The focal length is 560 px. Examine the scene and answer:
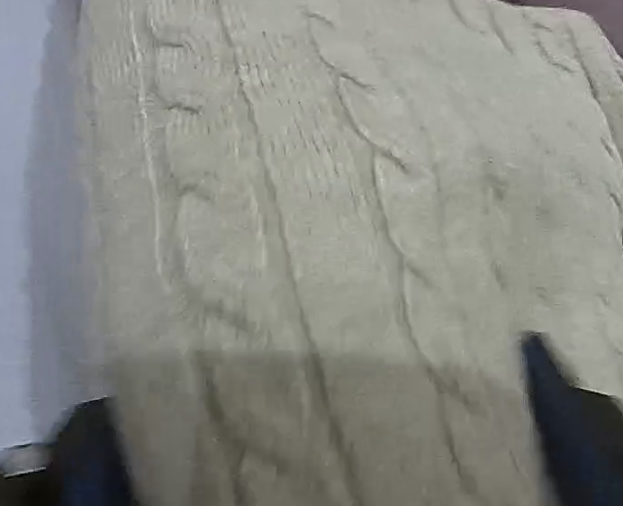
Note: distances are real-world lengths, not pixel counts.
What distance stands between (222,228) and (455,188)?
5.6 cm

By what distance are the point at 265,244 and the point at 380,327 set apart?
26 mm

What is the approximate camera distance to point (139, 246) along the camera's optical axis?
0.096 meters

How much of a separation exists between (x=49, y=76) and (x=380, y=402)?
0.120 metres

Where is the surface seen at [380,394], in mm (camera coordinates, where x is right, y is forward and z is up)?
(12, 96, -26)

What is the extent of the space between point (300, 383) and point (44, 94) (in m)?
0.103

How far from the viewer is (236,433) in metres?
0.088

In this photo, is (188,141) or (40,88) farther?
(40,88)

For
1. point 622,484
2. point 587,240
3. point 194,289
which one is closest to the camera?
point 622,484

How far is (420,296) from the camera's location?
0.108 m

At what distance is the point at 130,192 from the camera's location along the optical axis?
0.319 ft

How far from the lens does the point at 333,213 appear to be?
0.355ft

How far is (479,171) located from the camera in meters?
0.127

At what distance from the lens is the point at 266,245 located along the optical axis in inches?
3.96

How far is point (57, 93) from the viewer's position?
13.4cm

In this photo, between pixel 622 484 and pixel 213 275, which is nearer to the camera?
pixel 622 484

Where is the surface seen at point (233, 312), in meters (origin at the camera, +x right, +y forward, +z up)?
(-0.014, 0.096, -0.011)
